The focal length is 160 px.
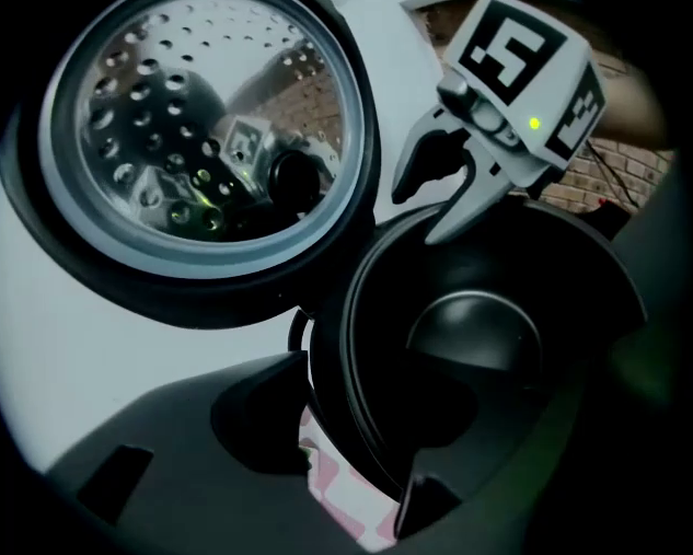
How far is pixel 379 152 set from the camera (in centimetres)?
15.4

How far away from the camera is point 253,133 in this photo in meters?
0.070

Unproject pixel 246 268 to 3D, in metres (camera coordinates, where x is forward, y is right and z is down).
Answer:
(0.088, -0.059, -0.005)

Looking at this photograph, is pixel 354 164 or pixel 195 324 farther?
pixel 354 164

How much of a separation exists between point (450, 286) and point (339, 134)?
20.0cm

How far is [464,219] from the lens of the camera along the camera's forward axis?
0.363ft

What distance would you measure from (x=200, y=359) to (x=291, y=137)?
26.0cm

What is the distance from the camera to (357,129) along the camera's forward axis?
0.132 metres

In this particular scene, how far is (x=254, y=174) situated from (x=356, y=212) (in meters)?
0.098

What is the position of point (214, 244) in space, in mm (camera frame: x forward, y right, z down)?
(75, -72, -18)

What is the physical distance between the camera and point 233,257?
83 millimetres

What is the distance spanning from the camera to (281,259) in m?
0.107

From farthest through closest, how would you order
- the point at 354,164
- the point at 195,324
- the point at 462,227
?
1. the point at 354,164
2. the point at 462,227
3. the point at 195,324

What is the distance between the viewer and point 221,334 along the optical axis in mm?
174

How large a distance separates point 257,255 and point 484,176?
0.543ft

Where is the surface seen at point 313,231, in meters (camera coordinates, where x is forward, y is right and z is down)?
(0.127, -0.026, -0.037)

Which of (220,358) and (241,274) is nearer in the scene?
(241,274)

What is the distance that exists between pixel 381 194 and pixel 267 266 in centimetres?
39.5

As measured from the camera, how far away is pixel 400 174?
146 millimetres

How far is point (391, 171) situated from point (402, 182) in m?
0.336

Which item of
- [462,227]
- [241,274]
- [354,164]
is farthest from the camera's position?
[354,164]

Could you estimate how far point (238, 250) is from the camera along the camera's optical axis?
0.085 meters

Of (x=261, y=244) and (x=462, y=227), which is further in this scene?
(x=462, y=227)
